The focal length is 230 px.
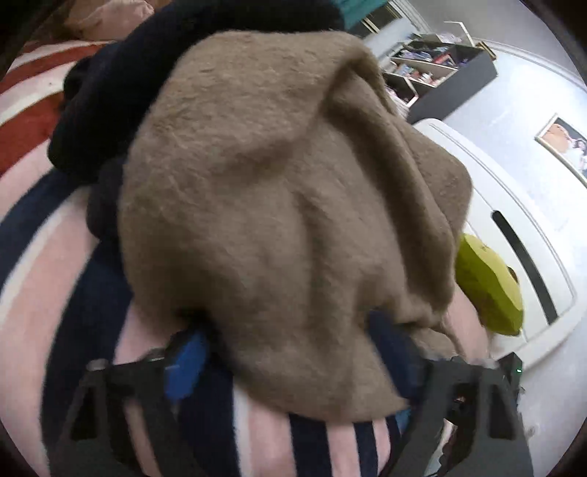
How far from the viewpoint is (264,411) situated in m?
0.09

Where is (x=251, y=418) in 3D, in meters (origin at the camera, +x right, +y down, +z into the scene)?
(-0.020, 0.081, 0.083)

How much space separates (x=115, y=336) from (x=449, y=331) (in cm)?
46.6

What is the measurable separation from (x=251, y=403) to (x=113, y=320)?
7.5 centimetres

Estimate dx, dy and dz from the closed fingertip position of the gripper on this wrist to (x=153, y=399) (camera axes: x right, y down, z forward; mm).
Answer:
(-36, 5, -90)

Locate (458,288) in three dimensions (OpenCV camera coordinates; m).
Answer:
(0.418, 0.104, 0.446)

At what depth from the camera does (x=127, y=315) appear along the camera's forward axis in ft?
0.27

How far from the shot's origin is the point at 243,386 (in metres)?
0.09

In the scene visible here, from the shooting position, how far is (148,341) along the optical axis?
3.23 inches

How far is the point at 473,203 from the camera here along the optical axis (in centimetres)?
75.8

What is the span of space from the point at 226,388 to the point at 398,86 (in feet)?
7.73

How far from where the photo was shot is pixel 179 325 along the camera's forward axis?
92 millimetres

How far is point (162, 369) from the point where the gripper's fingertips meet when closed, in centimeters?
8.7

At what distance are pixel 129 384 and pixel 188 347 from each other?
0.03 meters

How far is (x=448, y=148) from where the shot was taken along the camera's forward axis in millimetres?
961

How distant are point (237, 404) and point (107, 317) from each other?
0.07 meters

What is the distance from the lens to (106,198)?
88 mm

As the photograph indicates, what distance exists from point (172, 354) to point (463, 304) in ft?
1.81

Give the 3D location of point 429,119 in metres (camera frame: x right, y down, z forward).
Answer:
(0.936, -0.878, 1.147)

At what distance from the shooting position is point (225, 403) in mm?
78
